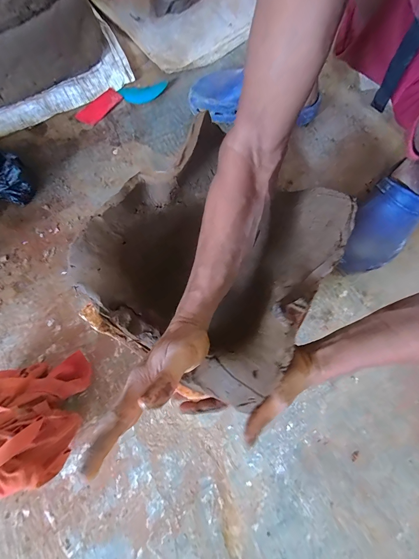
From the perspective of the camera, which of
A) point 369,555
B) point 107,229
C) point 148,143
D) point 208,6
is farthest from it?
point 208,6

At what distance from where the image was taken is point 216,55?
65.2 centimetres

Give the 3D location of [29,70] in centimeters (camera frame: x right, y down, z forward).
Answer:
(-37.3, -43.4, 56.7)

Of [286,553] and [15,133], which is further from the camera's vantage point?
[15,133]

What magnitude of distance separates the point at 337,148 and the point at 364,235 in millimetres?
240

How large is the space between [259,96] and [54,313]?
47.8 cm

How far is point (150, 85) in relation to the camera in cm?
63.0

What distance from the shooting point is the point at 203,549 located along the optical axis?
415 millimetres

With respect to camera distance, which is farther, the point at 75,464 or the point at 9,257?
the point at 9,257

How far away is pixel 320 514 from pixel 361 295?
364 millimetres

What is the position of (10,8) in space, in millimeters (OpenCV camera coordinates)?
(-345, -470, 473)

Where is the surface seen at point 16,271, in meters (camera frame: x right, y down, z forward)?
(-0.372, -0.015, 0.526)

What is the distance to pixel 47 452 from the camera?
381 mm

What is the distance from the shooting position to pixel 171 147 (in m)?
0.596

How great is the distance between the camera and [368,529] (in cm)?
41.8

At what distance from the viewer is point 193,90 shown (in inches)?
22.38

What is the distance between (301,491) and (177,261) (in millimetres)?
420

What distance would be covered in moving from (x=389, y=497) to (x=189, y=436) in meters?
0.329

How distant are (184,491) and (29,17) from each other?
34.05 inches

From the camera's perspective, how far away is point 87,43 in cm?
60.6

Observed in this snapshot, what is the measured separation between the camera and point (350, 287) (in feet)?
1.692

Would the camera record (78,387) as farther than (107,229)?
Yes

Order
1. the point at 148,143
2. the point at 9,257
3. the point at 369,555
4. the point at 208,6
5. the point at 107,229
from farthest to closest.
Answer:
the point at 208,6
the point at 148,143
the point at 9,257
the point at 369,555
the point at 107,229
